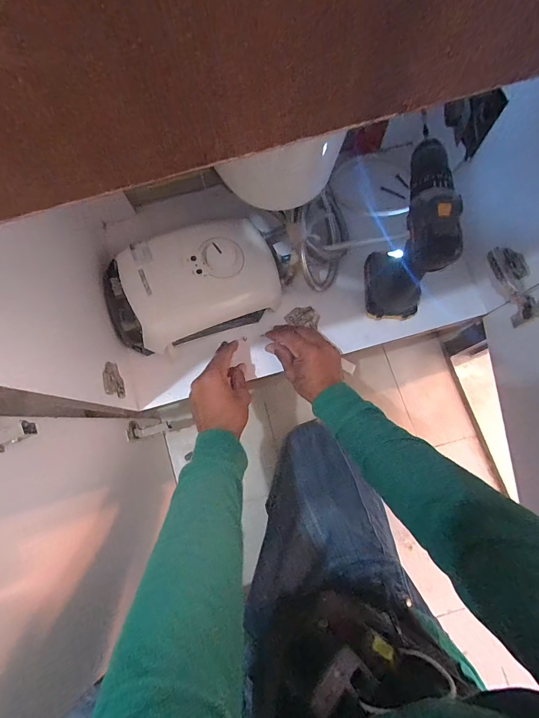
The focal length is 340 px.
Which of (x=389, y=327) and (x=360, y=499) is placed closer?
(x=360, y=499)

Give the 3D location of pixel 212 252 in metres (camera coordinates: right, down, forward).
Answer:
(-0.087, -0.162, 0.524)

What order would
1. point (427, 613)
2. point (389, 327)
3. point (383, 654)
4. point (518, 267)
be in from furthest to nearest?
point (389, 327) > point (518, 267) > point (427, 613) > point (383, 654)

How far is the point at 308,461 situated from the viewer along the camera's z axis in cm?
59.2

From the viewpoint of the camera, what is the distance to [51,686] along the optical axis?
349mm

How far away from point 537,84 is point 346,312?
1.214 feet

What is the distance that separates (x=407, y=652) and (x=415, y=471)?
0.175m

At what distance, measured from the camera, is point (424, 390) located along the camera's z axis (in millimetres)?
767

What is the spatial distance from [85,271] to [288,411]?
47.4 cm

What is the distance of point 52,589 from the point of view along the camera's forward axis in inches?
15.21

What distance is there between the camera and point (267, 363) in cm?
57.6

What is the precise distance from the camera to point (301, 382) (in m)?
0.517

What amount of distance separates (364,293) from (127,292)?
38.4 centimetres

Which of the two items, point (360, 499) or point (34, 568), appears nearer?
point (34, 568)

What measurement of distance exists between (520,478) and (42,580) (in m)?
0.653

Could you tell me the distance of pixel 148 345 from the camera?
53.2 centimetres

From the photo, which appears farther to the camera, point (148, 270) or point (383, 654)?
point (148, 270)

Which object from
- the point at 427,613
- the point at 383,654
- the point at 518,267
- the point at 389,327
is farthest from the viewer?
the point at 389,327

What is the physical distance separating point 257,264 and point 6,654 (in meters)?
0.536

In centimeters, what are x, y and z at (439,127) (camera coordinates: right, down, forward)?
(26.8, -36.7, 54.6)

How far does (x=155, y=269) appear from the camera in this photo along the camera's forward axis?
0.514 metres

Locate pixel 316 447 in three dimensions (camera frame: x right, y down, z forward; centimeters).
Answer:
(8.3, 15.5, 60.7)

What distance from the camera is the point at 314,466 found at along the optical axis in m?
0.575
